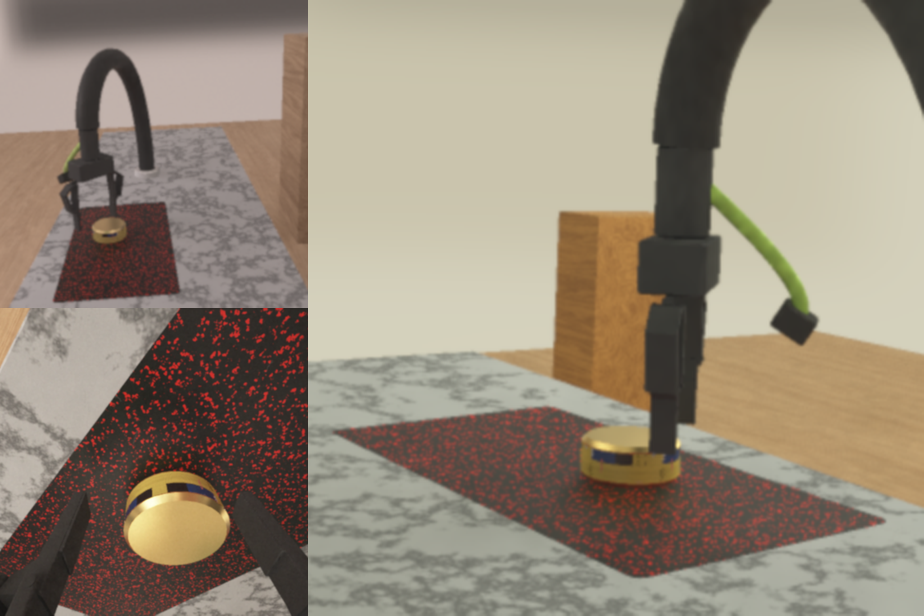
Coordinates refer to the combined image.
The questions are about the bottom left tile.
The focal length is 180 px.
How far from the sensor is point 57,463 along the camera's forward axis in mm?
145

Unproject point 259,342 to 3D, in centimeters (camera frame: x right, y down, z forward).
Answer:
(6.2, -7.0, 11.1)

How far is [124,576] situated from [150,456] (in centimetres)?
18.3

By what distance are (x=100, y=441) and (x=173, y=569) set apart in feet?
0.63

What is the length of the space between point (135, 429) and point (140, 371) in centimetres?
3.9

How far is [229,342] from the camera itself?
110 millimetres

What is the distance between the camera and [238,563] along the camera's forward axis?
0.23m

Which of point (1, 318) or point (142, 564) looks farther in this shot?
point (1, 318)

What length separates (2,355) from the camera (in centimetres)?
73.0

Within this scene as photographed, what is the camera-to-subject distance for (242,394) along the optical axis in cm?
12.6

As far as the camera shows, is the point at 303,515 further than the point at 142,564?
No

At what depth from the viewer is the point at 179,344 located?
10.8 centimetres

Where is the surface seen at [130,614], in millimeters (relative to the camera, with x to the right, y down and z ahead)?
(-40, 252, 295)

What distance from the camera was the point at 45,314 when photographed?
97 millimetres

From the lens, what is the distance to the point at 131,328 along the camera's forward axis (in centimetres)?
10.3

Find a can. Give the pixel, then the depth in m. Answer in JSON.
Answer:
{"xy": [175, 519], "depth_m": 0.134}

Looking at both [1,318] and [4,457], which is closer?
[4,457]
